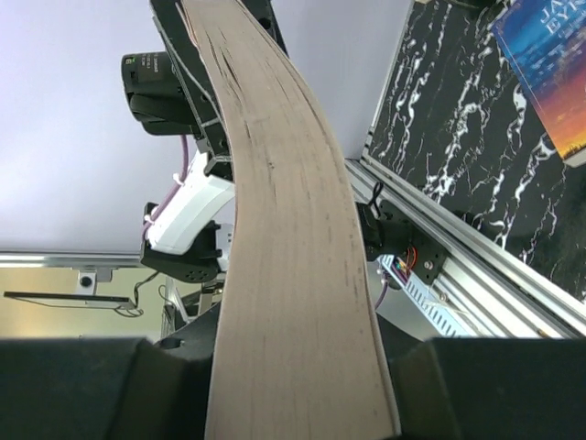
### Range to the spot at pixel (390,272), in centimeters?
68.2 centimeters

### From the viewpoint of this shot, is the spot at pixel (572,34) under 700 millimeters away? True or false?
true

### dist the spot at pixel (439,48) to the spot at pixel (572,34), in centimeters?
26.3 centimeters

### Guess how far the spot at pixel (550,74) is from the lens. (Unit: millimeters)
375 millimeters

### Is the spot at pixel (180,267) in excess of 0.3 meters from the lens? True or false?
true

